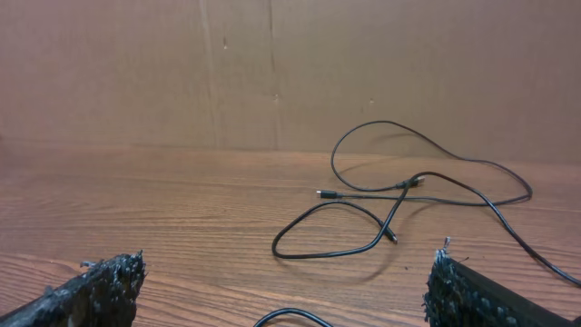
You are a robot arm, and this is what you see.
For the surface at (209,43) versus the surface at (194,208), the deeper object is the surface at (209,43).
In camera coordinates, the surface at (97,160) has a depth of 66.1 cm.
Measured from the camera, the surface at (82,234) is 41.6 cm away.
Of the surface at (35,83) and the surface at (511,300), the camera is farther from the surface at (35,83).
